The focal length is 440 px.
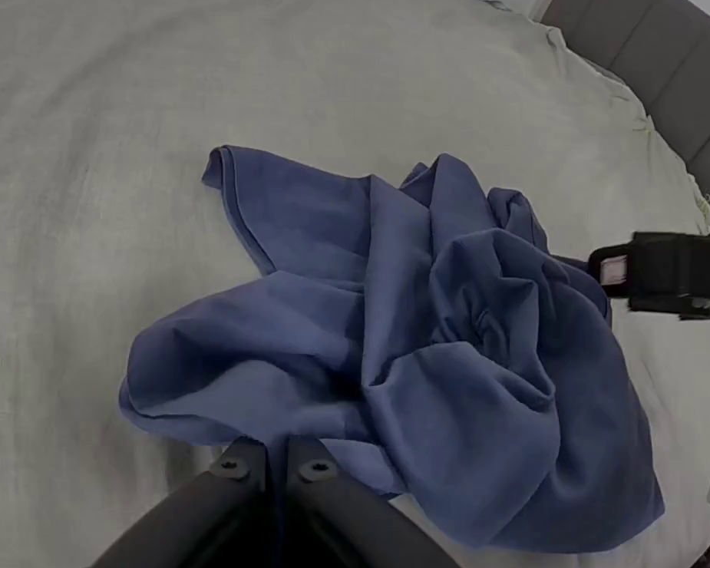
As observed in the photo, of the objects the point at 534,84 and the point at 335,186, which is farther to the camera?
the point at 534,84

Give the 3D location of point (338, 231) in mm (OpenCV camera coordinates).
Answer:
(-10, -31, 259)

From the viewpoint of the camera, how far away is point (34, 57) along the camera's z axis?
0.25 meters

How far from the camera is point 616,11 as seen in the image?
2.544 feet

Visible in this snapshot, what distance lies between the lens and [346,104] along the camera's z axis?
361mm

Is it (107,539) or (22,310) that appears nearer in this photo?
(107,539)

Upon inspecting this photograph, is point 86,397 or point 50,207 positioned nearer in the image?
point 86,397

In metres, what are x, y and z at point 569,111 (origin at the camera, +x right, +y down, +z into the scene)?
(0.336, -0.251, 0.587)

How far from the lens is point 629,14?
746 mm

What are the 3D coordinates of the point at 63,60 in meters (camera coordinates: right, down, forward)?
(-0.228, -0.180, 0.262)

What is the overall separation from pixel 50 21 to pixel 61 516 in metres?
0.41

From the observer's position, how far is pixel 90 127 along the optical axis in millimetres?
239

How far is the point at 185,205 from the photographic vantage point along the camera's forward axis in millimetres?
239

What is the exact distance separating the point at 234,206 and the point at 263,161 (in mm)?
35

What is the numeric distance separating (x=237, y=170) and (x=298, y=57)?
20.8 cm

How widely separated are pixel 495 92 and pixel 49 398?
1.850 ft

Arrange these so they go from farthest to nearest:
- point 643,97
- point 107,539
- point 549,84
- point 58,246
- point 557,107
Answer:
point 643,97 → point 549,84 → point 557,107 → point 58,246 → point 107,539

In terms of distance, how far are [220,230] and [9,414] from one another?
0.15 metres

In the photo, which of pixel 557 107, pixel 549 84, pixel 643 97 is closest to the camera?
pixel 557 107

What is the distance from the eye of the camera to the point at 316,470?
0.306ft

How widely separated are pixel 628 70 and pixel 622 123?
229mm

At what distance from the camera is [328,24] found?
0.46 metres

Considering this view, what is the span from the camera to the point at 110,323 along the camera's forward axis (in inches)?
7.30
